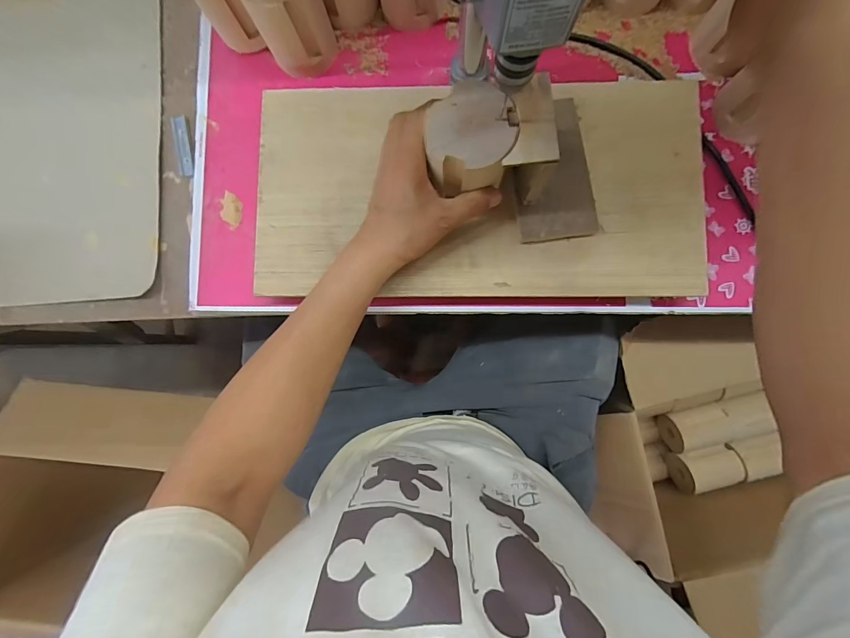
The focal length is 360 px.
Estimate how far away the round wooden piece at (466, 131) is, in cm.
32.5
